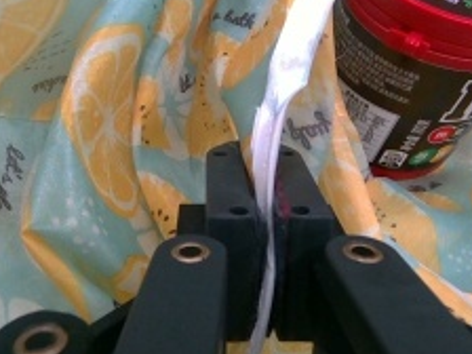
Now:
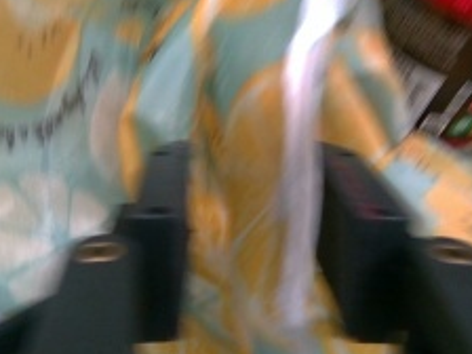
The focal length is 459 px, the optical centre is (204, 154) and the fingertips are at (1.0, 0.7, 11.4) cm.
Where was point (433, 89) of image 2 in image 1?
[388, 127]
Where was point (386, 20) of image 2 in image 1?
[337, 63]
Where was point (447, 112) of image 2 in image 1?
[404, 149]
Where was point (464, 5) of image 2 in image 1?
[414, 43]
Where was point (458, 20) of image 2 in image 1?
[408, 58]
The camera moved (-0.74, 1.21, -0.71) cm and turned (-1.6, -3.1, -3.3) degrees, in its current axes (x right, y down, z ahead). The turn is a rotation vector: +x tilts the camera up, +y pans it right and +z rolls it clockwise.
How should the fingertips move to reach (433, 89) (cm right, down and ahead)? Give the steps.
Match in image 1: (388, 127)
Lens distortion: small
Corrected for the turn = (388, 127) rotated by (1.6, 3.1, 3.3) degrees = (420, 125)
Parallax in y = 125 − 89 = 36 px
Pixels from centre = 125 − 154 = -29 px
Depth = (focal length × move down − pixels from centre × move ahead) ÷ parallax = (459 × 1.21 − (-29) × (-0.71)) ÷ 36 = (555.39 − 20.59) ÷ 36 = 534.8 ÷ 36 = 14.9 cm
Right of the camera = (x − centre x) × depth ÷ focal length = (433 − 204) × 14.9 ÷ 459 = 7.4 cm
Down from the camera = (y − centre y) × depth ÷ focal length = (89 − 154) × 14.9 ÷ 459 = -2.1 cm
From the fingertips = (right, down, depth) − fingertips = (7.4, -2.1, 14.9) − (1.0, 0.7, 11.4) = (6.4, -2.8, 3.5) cm
Is that point where the fingertips would close? no
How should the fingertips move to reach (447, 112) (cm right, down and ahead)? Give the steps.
Match in image 1: (404, 149)
Lens distortion: small
Corrected for the turn = (404, 149) rotated by (1.6, 3.1, 3.3) degrees = (435, 148)
Parallax in y = 148 − 112 = 36 px
Pixels from centre = 148 − 154 = -6 px
Depth = (focal length × move down − pixels from centre × move ahead) ÷ parallax = (459 × 1.21 − (-6) × (-0.71)) ÷ 36 = (555.39 − 4.26) ÷ 36 = 551.13 ÷ 36 = 15.3 cm
Right of the camera = (x − centre x) × depth ÷ focal length = (447 − 204) × 15.3 ÷ 459 = 8.1 cm
Down from the camera = (y − centre y) × depth ÷ focal length = (112 − 154) × 15.3 ÷ 459 = -1.4 cm
From the fingertips = (right, down, depth) − fingertips = (8.1, -1.4, 15.3) − (1.0, 0.7, 11.4) = (7.1, -2.1, 3.9) cm
Is that point where the fingertips would close? no
